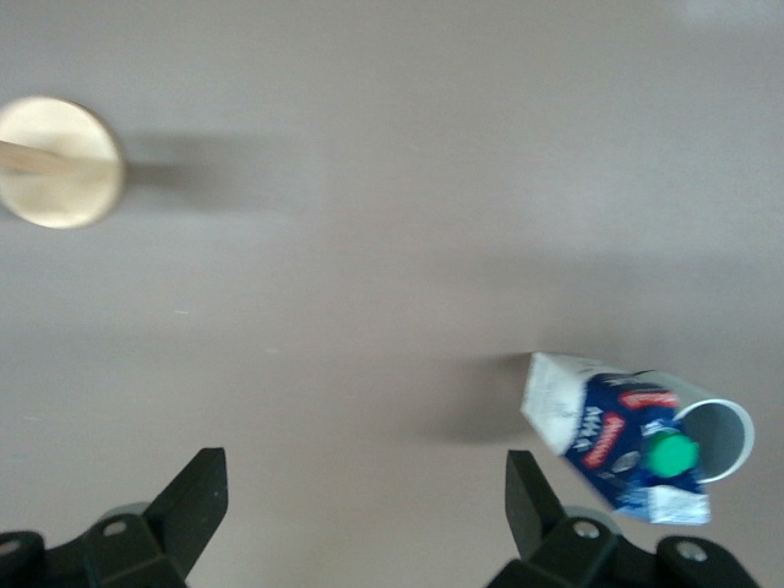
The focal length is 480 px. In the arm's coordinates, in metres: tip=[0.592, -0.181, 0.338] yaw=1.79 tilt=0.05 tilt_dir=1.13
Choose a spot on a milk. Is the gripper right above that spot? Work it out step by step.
Milk: pixel (606, 429)
Going straight down, the gripper lands at: (374, 319)
Error right in the picture ≈ 0.184 m
Error up in the picture ≈ -0.068 m
Picture right, in the arm's axes = (cos(yaw), sin(yaw)) = (cos(1.79), sin(1.79)) = (-0.217, 0.976)
Picture up, in the arm's axes = (-sin(yaw), cos(yaw)) = (-0.976, -0.217)
Move = error right × picture right + error up × picture up = 0.184 × (-0.217, 0.976) + (-0.068) × (-0.976, -0.217) = (0.026, 0.194) m
New position = tip + move = (0.592, -0.181) + (0.026, 0.194) = (0.618, 0.013) m
Distance to move = √(0.026² + 0.194²) = 0.196 m
Lined up (within 0.02 m)? 0.196 ≥ 0.02, so no
